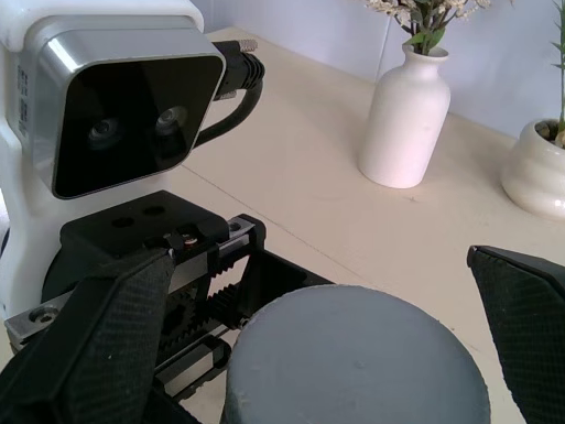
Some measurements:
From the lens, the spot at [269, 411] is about 3 in away.
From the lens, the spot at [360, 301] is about 3 in away.
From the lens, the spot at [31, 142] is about 4 in away.
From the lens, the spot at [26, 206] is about 4 in away.
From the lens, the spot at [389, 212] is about 18 in away.
